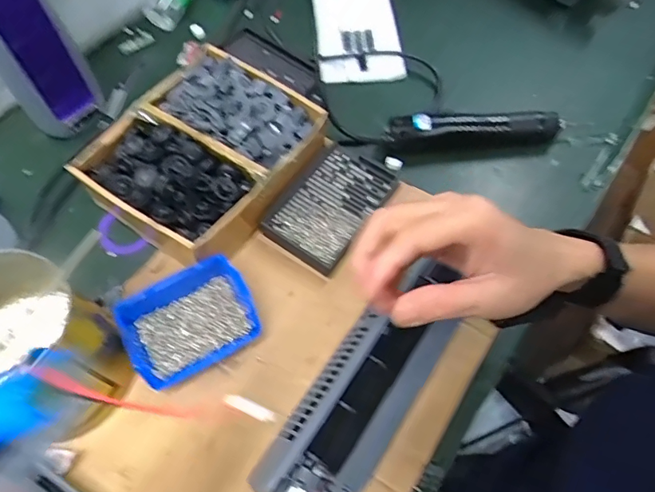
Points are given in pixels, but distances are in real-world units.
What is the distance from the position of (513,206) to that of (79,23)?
0.581m

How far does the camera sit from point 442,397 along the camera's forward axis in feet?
1.354

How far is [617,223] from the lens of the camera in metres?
0.997

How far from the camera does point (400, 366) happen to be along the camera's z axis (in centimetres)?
39.8

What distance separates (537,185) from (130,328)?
0.472 m

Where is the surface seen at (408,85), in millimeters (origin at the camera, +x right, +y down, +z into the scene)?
(104, -208, 632)

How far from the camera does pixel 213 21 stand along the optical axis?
70.9 centimetres

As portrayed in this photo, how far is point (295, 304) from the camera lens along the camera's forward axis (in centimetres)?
48.6

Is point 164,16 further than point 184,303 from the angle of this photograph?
Yes

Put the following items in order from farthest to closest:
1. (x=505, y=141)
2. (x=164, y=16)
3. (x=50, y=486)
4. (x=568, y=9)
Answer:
(x=568, y=9) > (x=164, y=16) > (x=505, y=141) > (x=50, y=486)

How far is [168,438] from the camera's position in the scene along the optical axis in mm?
419

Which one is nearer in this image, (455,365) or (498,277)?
(498,277)

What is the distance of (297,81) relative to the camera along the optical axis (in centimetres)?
62.1

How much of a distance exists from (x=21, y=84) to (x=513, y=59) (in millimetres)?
808

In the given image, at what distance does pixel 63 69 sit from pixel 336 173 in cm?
30.9

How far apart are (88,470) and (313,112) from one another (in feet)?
1.280

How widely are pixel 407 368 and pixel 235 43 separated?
0.493m

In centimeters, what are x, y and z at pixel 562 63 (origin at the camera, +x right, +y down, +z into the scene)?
(44.3, -34.3, 91.8)

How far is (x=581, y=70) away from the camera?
3.080 feet

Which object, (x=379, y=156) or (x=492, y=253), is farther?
(x=379, y=156)

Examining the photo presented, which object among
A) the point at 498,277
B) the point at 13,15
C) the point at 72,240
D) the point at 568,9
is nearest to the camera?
the point at 498,277

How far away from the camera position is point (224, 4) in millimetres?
709

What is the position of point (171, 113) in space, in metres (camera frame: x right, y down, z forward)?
(-0.163, -0.138, 0.508)
